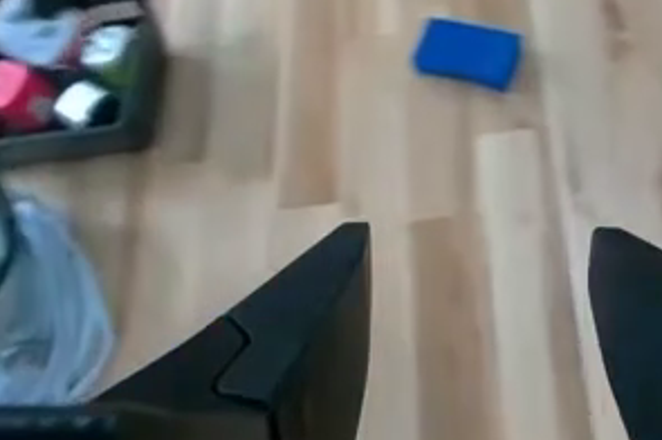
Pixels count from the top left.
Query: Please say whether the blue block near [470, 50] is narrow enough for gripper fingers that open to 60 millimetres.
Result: Yes
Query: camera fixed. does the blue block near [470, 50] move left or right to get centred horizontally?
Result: Left
